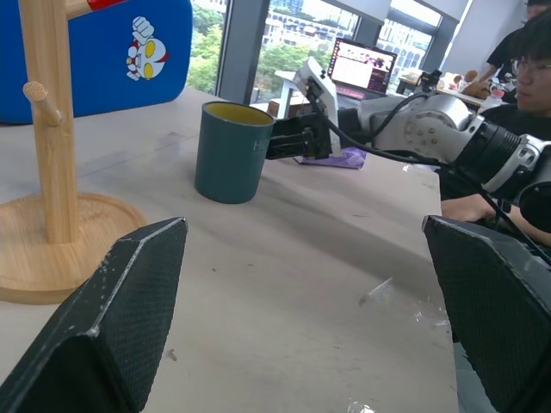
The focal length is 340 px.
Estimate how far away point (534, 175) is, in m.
0.31
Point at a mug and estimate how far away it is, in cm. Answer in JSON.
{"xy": [231, 150], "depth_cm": 34.7}
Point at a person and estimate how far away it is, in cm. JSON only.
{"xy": [532, 52], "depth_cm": 81.0}
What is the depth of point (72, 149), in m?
0.21
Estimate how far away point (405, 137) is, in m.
0.35
